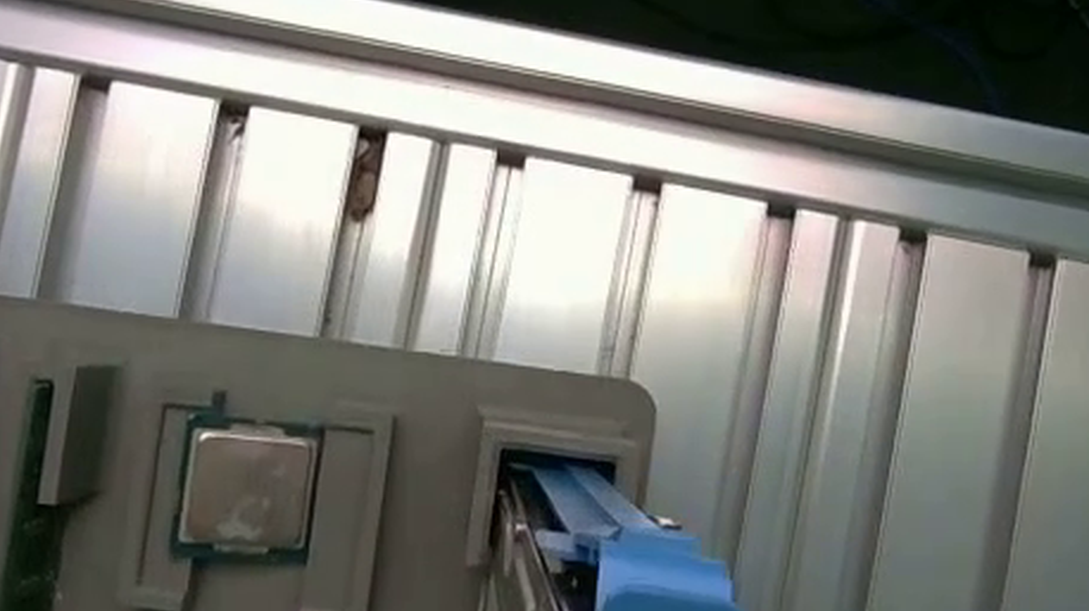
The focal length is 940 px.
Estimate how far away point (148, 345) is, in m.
0.253
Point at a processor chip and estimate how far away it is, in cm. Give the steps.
Location: (250, 474)
Opposite edges: (238, 558), (257, 424)
Apparent size = √((257 − 238)² + (558 − 424)²) = 135 px
Real size ≈ 3.6 cm
Distance = focal length × real size ÷ apparent size = 940 × 3.6 ÷ 135 = 25.1 cm
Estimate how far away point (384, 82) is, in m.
0.267
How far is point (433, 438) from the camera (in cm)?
25.5
